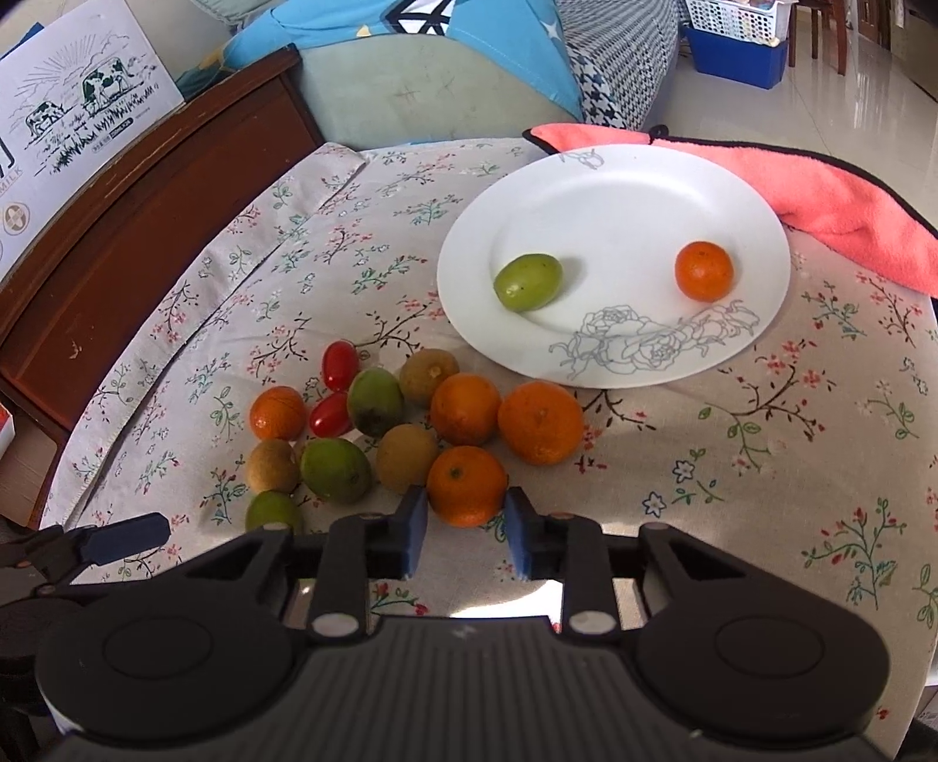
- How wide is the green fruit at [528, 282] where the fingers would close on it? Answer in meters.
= 0.036
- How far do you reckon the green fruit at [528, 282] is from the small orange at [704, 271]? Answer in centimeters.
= 8.5
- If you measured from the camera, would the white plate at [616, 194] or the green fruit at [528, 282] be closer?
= green fruit
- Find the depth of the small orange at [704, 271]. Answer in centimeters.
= 17.2
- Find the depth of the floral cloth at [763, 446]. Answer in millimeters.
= 148
